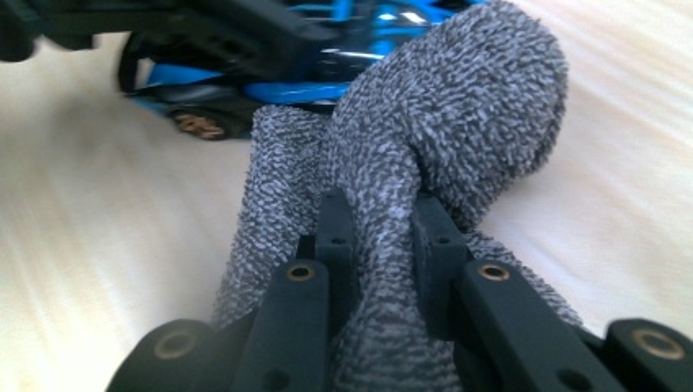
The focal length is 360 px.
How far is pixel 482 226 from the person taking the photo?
119mm

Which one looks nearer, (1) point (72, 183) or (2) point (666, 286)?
(2) point (666, 286)

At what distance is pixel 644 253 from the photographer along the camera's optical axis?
0.107 metres

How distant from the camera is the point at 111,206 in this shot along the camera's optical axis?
0.494ft

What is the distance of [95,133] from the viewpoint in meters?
0.170

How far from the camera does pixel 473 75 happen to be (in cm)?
7.9

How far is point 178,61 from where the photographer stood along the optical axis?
0.137m

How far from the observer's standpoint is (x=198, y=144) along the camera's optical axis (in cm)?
15.5

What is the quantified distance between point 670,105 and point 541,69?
84 mm

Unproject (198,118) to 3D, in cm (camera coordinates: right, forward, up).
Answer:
(-5.8, 13.8, 3.0)

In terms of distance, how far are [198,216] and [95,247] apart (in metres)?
0.046

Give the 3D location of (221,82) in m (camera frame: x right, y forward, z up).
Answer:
(-0.046, 0.129, 0.041)

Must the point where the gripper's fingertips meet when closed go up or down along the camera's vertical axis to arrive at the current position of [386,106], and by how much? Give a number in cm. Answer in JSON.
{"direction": "up", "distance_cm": 2.8}

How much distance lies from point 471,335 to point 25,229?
0.614 ft

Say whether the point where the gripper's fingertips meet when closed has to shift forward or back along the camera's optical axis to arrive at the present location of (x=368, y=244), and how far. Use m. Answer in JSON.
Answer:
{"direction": "back", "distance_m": 0.039}

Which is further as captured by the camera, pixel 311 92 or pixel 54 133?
pixel 54 133

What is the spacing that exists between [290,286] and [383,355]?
21 mm

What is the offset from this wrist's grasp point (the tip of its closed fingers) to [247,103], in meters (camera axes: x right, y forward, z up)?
(-0.045, 0.016, 0.040)

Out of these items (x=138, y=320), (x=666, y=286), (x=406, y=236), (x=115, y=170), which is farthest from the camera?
(x=115, y=170)

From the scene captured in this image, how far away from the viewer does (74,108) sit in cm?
18.0

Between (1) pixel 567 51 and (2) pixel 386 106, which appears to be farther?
(1) pixel 567 51

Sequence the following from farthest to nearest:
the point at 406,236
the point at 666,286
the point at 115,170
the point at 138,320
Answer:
the point at 115,170 → the point at 138,320 → the point at 666,286 → the point at 406,236

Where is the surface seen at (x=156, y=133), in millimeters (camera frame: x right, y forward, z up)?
(-88, 163, 29)

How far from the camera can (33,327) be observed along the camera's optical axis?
0.440 feet

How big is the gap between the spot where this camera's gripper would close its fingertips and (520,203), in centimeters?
5.1

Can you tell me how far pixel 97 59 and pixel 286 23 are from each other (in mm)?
155

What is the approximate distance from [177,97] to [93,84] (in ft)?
0.301
